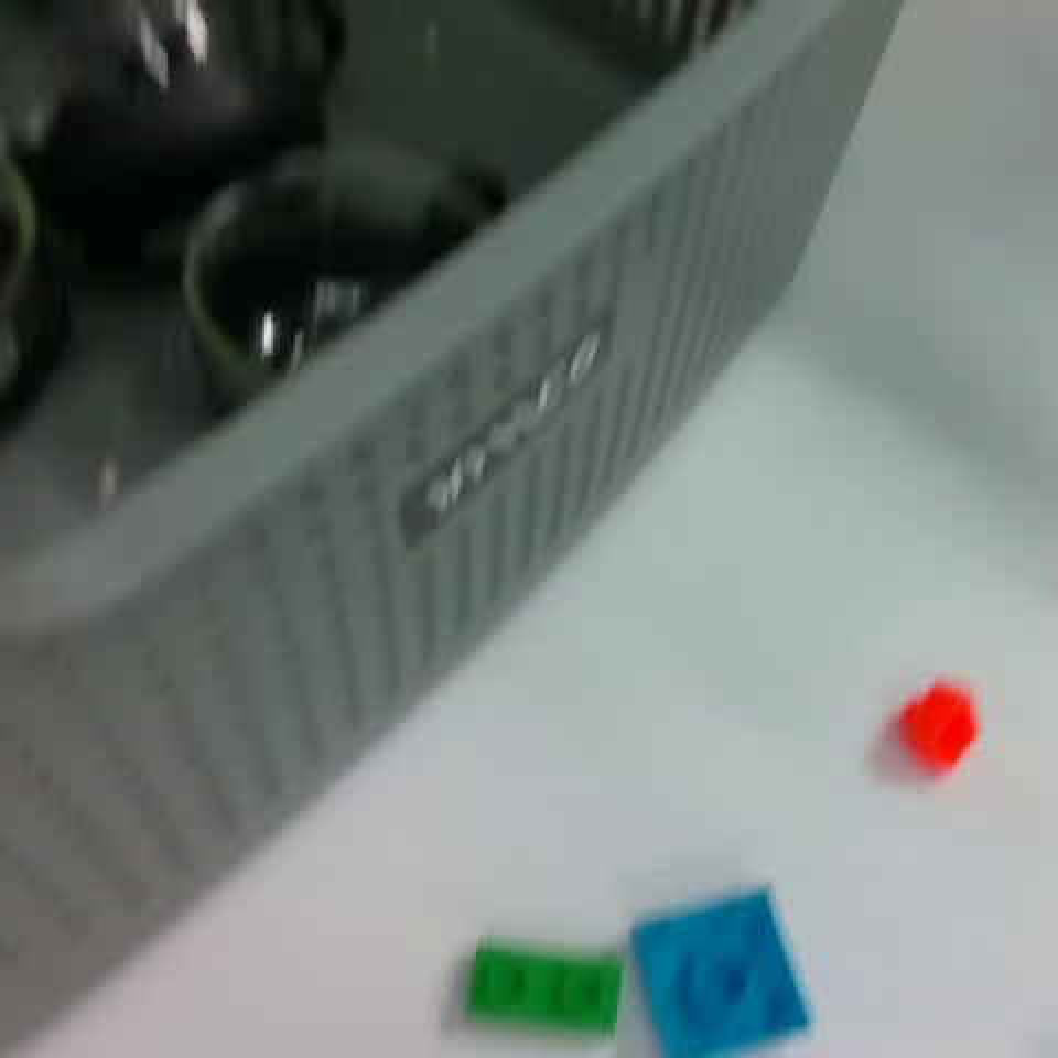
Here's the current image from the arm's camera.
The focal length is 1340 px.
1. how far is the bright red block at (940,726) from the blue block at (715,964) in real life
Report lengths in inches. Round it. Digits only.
3
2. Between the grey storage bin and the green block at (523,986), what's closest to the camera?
grey storage bin
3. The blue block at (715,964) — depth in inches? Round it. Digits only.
11
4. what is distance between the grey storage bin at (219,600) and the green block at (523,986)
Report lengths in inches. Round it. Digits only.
5
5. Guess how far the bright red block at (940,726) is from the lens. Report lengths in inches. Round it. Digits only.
13
